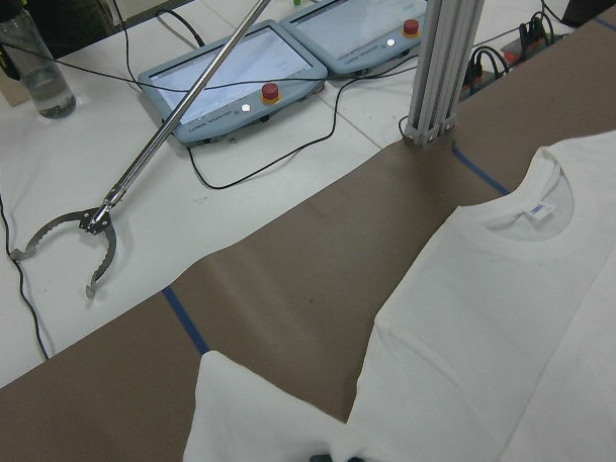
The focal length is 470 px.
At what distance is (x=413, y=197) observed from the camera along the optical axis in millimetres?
589

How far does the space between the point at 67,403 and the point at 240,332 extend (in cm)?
18.1

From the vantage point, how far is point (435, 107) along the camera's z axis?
0.591m

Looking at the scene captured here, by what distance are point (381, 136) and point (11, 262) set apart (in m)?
0.607

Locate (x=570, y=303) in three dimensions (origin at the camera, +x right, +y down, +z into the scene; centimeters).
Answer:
(27.6, 7.7, 49.7)

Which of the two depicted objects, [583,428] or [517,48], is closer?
[583,428]

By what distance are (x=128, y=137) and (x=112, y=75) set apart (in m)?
0.199

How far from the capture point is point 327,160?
0.774 metres

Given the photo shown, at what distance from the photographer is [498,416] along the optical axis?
43.5 cm

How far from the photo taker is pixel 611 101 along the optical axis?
67.4 cm

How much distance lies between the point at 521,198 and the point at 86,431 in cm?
54.4

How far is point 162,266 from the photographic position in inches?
26.27

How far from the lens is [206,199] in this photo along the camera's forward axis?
73.6 cm

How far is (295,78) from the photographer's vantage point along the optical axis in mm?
854

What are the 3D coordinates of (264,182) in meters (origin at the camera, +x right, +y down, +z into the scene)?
(-0.070, -0.078, 0.752)

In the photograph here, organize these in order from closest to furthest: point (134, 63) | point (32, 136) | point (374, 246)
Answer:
point (374, 246) → point (32, 136) → point (134, 63)

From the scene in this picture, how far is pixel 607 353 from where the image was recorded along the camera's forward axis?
0.464 m

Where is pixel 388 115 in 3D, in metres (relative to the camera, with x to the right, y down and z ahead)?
(0.142, -0.202, 0.828)

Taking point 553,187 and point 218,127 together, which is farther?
point 218,127

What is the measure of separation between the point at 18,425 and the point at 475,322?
46.4 cm

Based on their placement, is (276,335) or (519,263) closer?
(276,335)

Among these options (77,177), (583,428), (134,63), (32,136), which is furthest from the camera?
(134,63)

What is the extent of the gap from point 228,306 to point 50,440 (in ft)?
0.681
